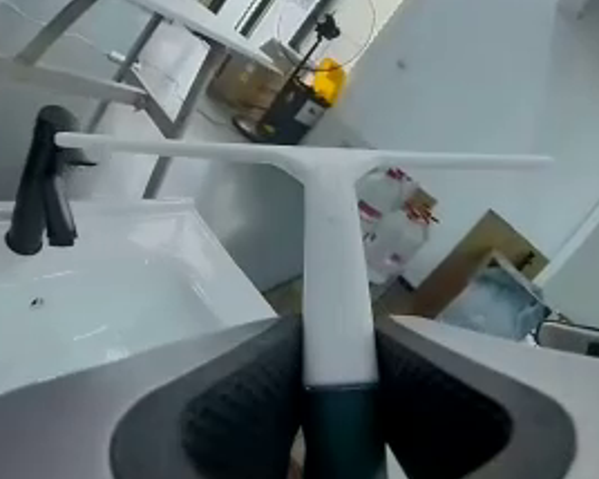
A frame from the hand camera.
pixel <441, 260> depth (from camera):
2.6 m
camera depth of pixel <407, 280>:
2.8 m
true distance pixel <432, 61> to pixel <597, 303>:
2.4 m
